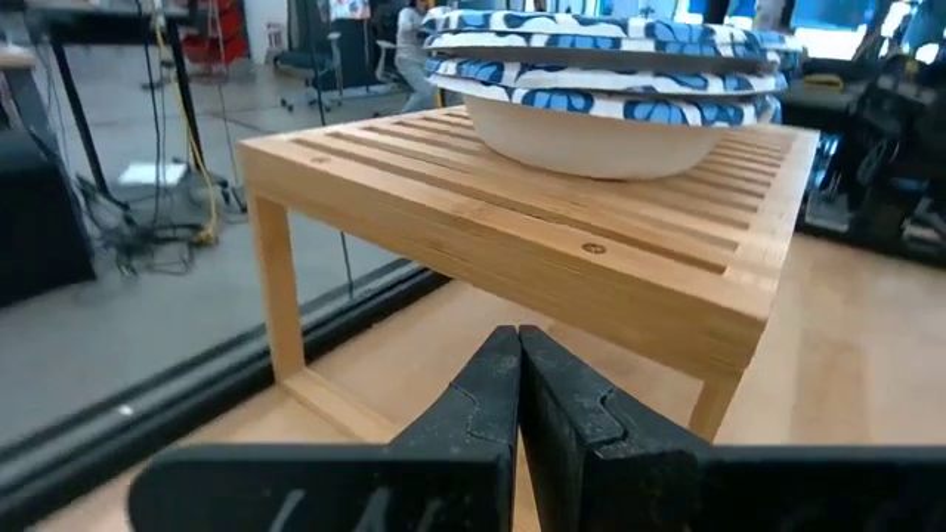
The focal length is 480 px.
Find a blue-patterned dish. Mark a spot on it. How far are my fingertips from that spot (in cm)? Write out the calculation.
Where the fingertips would meet: pixel (521, 354), depth ≈ 11.0 cm
Blue-patterned dish: pixel (507, 74), depth ≈ 19.5 cm
Forward = object depth - fingertip depth = 19.5 - 11.0 = 8.5 cm
Right of the fingertips ≈ 0.2 cm
Down from the fingertips ≈ -9.9 cm
Straight-line distance = √(forward² + right² + down²) = √(8.5² + 0.2² + (-9.9)²) = 13.0 cm
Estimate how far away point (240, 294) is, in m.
1.888
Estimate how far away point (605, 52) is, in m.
0.179
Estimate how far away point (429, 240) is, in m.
0.196
